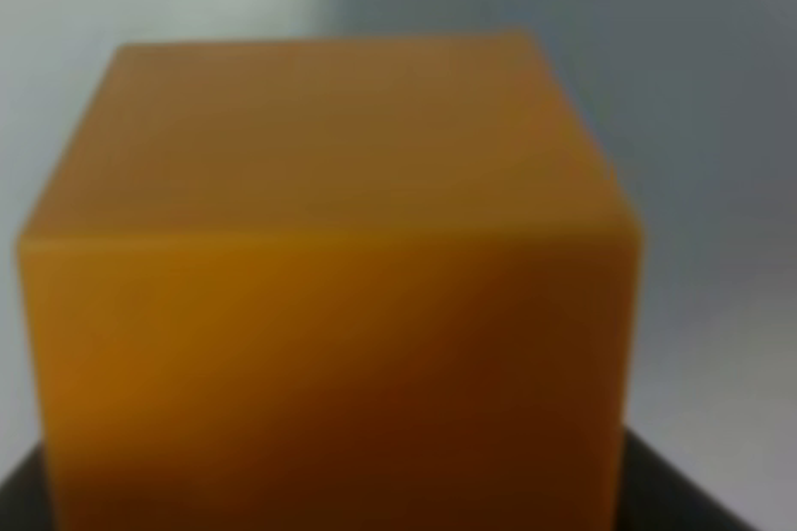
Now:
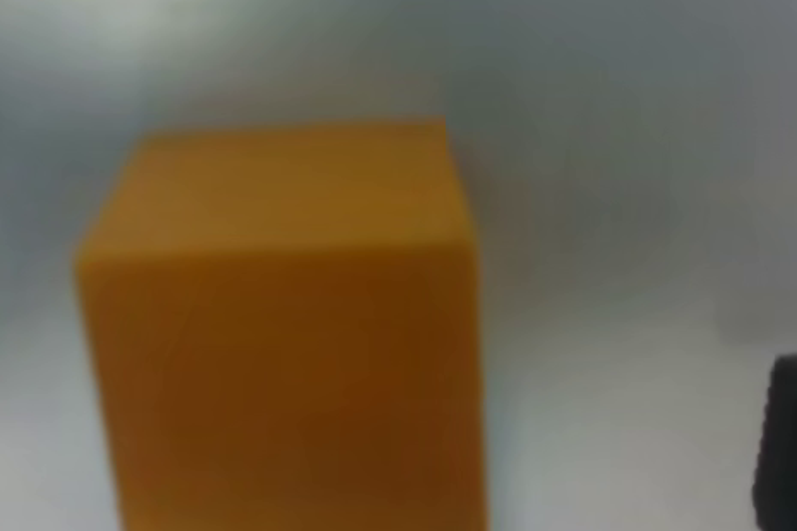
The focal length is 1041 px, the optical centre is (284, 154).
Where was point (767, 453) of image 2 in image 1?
on the gripper
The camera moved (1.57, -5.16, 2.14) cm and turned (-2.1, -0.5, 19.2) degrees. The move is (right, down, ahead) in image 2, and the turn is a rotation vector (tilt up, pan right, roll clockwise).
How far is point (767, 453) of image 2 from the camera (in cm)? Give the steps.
Match in image 1: it moves with the camera, so can't triangulate
Depth ≈ 11.9 cm
